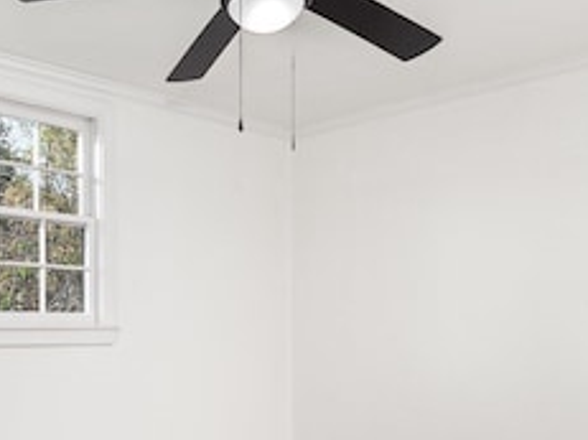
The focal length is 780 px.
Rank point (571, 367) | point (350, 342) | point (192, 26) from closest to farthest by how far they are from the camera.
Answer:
point (192, 26)
point (571, 367)
point (350, 342)

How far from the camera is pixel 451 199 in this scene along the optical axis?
14.6 ft

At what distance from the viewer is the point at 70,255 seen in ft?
12.5

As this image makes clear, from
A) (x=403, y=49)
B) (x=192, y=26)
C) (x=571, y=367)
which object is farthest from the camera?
(x=571, y=367)

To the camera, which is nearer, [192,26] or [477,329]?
[192,26]

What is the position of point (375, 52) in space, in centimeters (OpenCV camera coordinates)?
(32, -72, 378)

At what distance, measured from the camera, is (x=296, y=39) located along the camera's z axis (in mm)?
3584

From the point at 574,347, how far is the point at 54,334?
242 centimetres

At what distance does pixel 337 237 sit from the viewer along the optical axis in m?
4.84

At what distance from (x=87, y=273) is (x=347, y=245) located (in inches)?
63.8

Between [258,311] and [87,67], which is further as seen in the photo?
[258,311]

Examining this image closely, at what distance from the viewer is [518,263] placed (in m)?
4.20

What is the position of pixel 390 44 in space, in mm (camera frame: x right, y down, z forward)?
(264, -516, 2613)

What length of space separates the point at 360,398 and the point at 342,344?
328 mm

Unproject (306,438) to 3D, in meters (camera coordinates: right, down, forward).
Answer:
(0.07, 1.34, 4.80)

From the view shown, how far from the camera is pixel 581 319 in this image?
3982mm

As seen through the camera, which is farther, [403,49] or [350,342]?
[350,342]

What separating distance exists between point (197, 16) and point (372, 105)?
5.31 feet

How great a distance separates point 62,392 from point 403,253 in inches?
80.5

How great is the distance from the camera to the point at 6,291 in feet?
11.5

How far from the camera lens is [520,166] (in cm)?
425

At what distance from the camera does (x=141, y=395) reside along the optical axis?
3.97 m

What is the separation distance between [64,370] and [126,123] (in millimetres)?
1324
